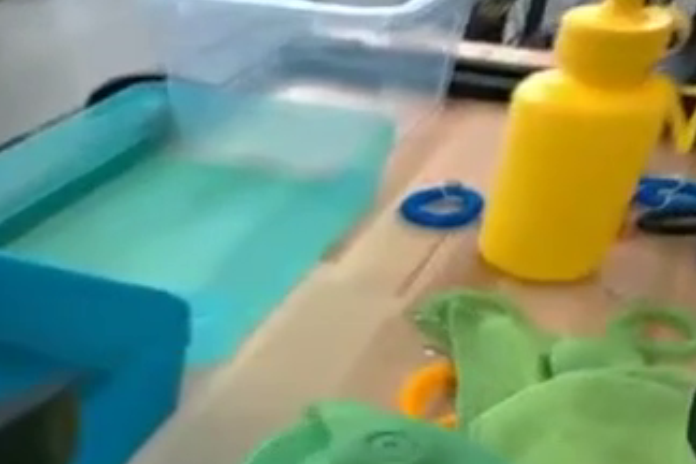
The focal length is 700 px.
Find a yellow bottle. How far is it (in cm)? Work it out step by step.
Location: (593, 106)
Edges: (502, 269), (674, 11)
Span in pixels = √((674 − 502)² + (269 − 11)²) = 310 px
Physical span ≈ 17.8 cm
Distance = focal length × physical span / span in pixels = 700 × 17.8 / 310 = 40.2 cm
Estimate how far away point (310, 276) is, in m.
0.473
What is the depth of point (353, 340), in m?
0.424
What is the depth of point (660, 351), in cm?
41.1
